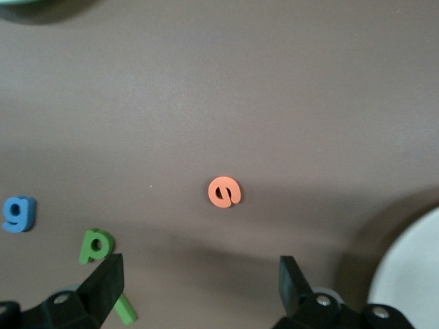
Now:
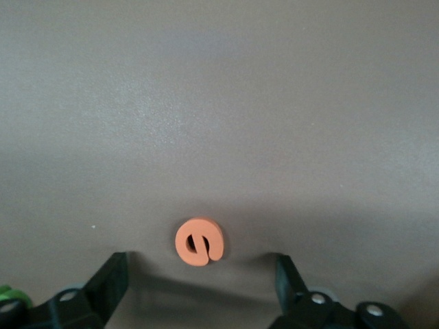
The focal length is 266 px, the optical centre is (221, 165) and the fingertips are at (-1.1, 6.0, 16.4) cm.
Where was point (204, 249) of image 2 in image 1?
[228, 196]
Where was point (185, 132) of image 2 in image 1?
[210, 118]
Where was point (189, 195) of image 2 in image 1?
[215, 160]
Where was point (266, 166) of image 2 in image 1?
[269, 139]
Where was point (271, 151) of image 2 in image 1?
[271, 128]
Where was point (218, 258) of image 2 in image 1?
[237, 202]
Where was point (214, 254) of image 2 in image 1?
[234, 199]
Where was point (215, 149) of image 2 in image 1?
[231, 129]
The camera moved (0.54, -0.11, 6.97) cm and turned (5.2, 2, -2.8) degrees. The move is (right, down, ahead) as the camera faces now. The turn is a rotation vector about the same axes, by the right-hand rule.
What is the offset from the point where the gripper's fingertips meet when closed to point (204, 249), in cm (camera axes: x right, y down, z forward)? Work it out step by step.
Match in image 1: (228, 196)
Lens distortion: small
Without the rotation = (228, 196) rotated by (-5.2, -2, 2.8) degrees = (217, 221)
Parallax in y = 221 - 249 = -28 px
Pixels from centre = 221 - 165 = 56 px
Depth = (focal length * move down - pixels from centre * move ahead) / parallax = (266 * (-0.11) - 56 * 6.97) / (-28) = (-29.26 - 390.32) / (-28) = -419.58 / (-28) = 15.0 cm
Right of the camera = (x - centre x) * depth / focal length = (204 - 221) * 15.0 / 266 = -1.0 cm
Down from the camera = (y - centre y) * depth / focal length = (249 - 165) * 15.0 / 266 = 4.7 cm
Offset = (right, down, depth) - fingertips = (-1.0, 4.7, 15.0) - (-1.1, 6.0, 16.4) = (0.1, -1.3, -1.4) cm
Between the fingers? maybe
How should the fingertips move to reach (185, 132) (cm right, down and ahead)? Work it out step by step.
Match in image 1: (210, 118)
Lens distortion: small
Without the rotation = (210, 118) rotated by (-5.2, -2, 2.8) degrees = (203, 142)
Parallax in x = 203 - 185 = 18 px
Pixels from centre = 203 - 221 = -18 px
Depth = (focal length * move right - pixels from centre * move ahead) / parallax = (266 * 0.54 - (-18) * 6.97) / 18 = (143.64 - (-125.46)) / 18 = 269.1 / 18 = 15.0 cm
Right of the camera = (x - centre x) * depth / focal length = (185 - 221) * 15.0 / 266 = -2.0 cm
Down from the camera = (y - centre y) * depth / focal length = (132 - 165) * 15.0 / 266 = -1.9 cm
Offset = (right, down, depth) - fingertips = (-2.0, -1.9, 15.0) - (-1.1, 6.0, 16.4) = (-0.9, -7.9, -1.4) cm
Between the fingers? no
